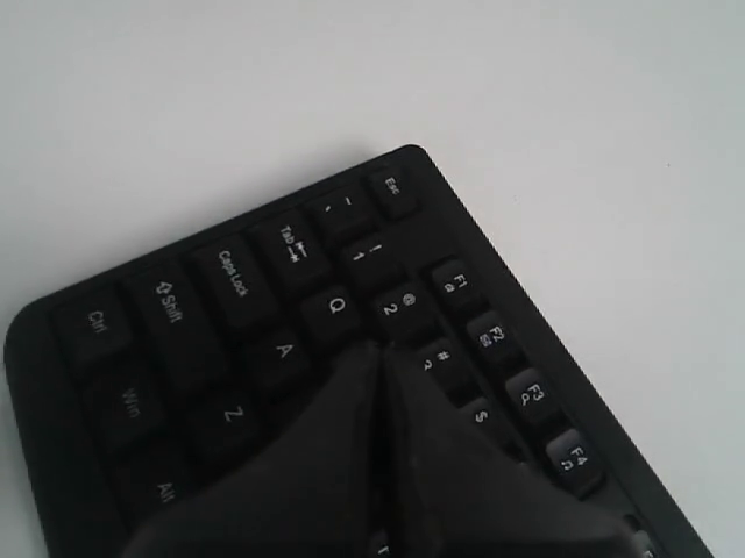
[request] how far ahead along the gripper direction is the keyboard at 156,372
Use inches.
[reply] 1.3 inches.
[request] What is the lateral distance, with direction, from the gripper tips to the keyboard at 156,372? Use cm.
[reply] Left: 5.8 centimeters.
